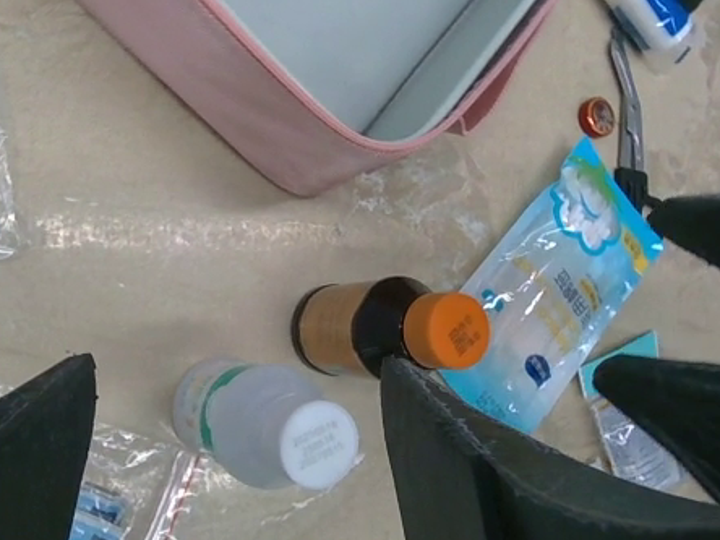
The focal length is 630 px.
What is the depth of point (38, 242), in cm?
26.7
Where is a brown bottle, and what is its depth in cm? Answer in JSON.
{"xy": [349, 325], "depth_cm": 26.1}
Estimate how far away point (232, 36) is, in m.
0.225
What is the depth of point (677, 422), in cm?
16.5
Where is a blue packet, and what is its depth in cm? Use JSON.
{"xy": [555, 282], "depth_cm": 36.5}
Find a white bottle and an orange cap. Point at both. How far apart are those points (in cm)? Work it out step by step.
White bottle: pixel (263, 417), depth ≈ 21.1 cm
Orange cap: pixel (446, 325), depth ≈ 22.8 cm
Gap in the image plane ≈ 7.2 cm
Depth gap = 22.8 - 21.1 = 1.7 cm
Straight-line distance = √(gap in the image plane² + depth gap²) = √(7.2² + 1.7²) = 7.4 cm
